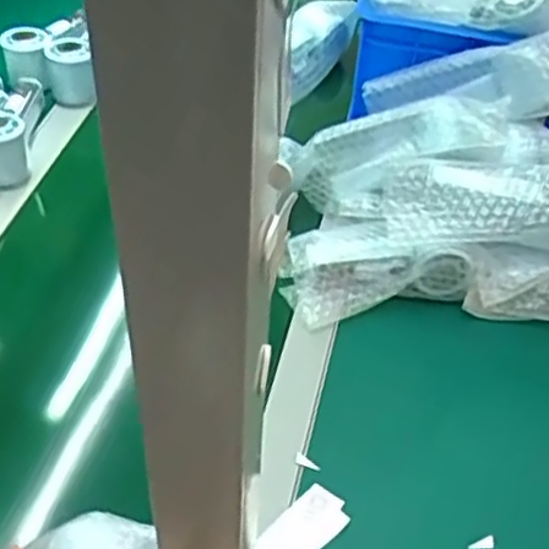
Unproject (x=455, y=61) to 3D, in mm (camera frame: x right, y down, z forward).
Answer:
(175, -205, 772)

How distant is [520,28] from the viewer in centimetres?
75.2

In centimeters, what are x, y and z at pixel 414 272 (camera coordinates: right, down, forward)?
(12.9, -0.2, 71.9)

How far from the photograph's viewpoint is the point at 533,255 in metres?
0.728

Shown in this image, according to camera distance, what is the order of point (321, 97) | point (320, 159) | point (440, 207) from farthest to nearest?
point (321, 97) > point (320, 159) > point (440, 207)

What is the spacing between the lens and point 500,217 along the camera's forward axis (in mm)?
690

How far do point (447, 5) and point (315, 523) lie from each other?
512 mm

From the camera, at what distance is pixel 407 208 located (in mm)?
714

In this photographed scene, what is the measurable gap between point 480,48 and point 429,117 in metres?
0.088

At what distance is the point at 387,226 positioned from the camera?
72.7 cm

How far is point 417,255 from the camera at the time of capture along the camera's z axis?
723 mm

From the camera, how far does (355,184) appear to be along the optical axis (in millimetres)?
793

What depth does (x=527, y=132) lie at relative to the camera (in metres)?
0.746

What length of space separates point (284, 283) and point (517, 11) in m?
0.334

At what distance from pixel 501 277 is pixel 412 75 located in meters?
0.223

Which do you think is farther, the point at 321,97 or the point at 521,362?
the point at 321,97

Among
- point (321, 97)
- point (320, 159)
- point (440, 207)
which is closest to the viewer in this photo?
point (440, 207)

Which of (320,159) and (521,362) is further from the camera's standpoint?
(320,159)

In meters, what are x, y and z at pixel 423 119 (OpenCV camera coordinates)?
(0.139, -0.144, 0.740)

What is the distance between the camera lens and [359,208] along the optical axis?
2.520 ft

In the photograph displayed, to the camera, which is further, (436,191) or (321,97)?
(321,97)

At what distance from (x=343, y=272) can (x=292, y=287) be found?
5.0cm

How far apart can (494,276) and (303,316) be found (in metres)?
0.182
